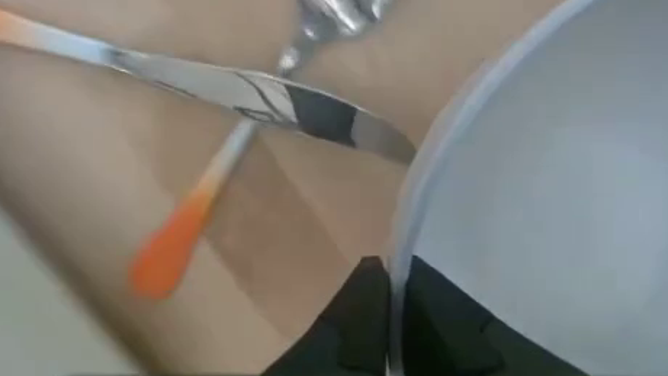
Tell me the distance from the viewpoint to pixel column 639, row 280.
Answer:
13.4 cm
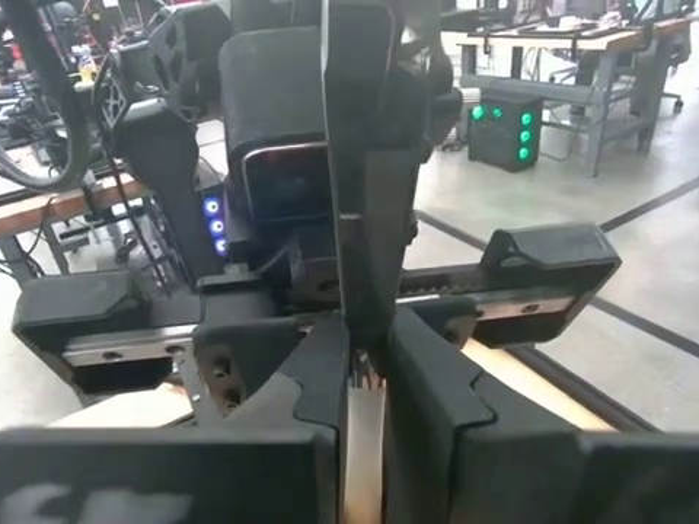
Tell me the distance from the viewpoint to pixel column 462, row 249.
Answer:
257.2 cm
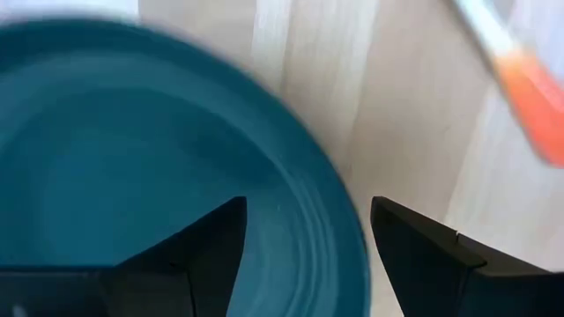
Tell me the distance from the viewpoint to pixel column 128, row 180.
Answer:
13.4 cm
